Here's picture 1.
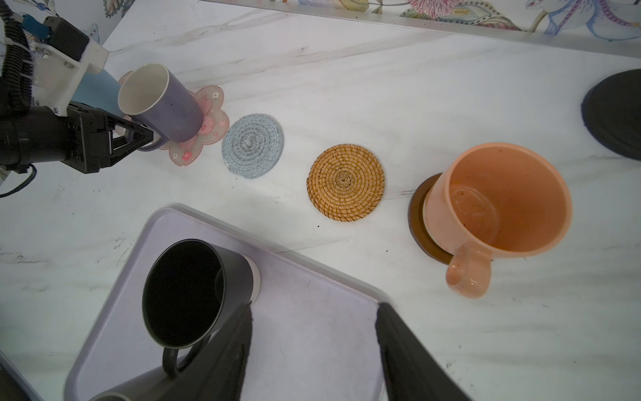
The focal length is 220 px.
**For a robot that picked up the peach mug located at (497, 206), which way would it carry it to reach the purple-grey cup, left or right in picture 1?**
Left

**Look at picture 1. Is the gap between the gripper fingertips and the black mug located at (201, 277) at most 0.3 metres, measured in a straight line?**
Yep

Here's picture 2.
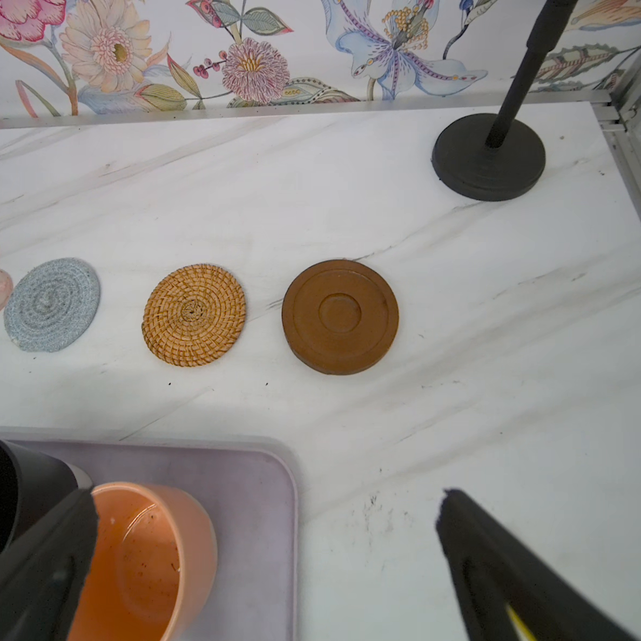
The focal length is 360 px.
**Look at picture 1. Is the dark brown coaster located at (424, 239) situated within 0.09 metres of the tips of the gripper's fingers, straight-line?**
Nope

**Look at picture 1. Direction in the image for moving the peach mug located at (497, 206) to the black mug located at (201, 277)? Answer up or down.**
Down

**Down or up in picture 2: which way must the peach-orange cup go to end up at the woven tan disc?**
Up

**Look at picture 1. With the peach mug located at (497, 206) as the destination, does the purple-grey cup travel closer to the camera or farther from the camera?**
Closer

